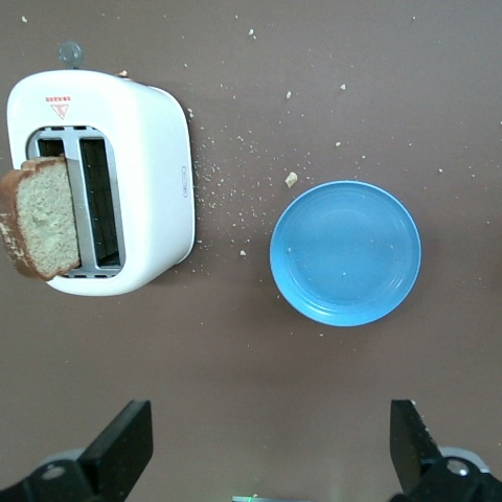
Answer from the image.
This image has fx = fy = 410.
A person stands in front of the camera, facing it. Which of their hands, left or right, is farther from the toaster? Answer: left
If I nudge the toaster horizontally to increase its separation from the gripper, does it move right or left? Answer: left
